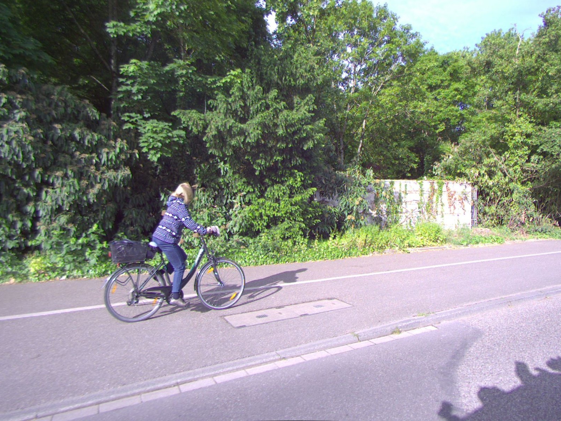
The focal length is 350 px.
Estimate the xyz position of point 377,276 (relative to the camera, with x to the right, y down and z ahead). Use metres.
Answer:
(1.97, 1.29, 6.91)

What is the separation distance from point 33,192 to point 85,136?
1.50 m

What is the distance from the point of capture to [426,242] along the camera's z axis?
1098 centimetres

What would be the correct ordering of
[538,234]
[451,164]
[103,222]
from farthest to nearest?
[451,164] > [538,234] > [103,222]

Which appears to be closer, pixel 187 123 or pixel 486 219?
pixel 187 123

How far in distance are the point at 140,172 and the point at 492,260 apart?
10.3 meters

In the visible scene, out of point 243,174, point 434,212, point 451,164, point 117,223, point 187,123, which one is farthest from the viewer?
point 451,164

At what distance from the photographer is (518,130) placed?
678 inches

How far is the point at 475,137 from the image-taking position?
18.5 meters

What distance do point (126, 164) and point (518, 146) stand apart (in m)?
18.6

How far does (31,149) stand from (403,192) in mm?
15724

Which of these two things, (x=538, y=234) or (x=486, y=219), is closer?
(x=538, y=234)

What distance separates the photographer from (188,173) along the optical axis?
414 inches

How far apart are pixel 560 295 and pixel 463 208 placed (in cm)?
1417

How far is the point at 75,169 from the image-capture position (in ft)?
23.9

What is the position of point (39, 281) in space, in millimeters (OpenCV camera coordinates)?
(-4261, 1212, 6342)

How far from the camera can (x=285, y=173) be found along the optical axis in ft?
28.9

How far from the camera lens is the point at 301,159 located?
8654 millimetres

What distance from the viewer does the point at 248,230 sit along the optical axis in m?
9.09

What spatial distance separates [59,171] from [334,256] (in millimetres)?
6350

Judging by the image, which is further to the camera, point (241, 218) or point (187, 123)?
point (241, 218)

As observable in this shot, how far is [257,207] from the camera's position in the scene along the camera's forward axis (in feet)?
29.3

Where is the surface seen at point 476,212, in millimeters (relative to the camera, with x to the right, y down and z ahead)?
(11150, 110, 19022)
